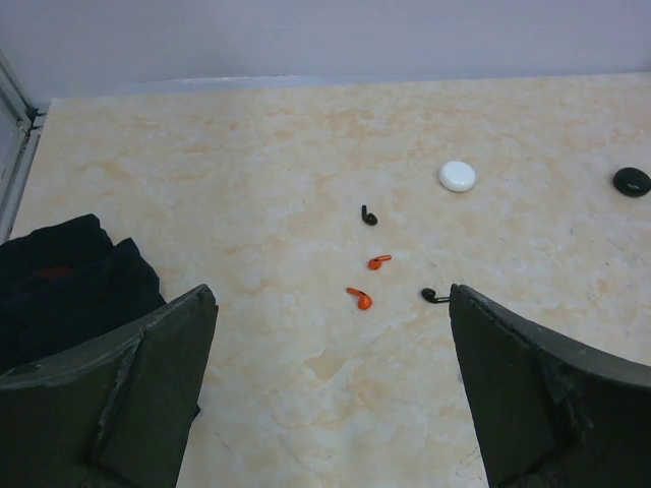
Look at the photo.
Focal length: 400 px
Operator: Point (363,116) — depth?
Robot: 61.8 cm
Operator: Between point (512,290) and point (196,162), which is nearer the lens?
Robot: Point (512,290)
Operator: How far from the camera would you say point (268,233) is?
Robot: 47.7 cm
Operator: Need depth of point (595,327) from the camera.
Robot: 44.0 cm
Operator: Between point (64,54) and point (545,467), which is at greater depth?
Robot: Point (64,54)
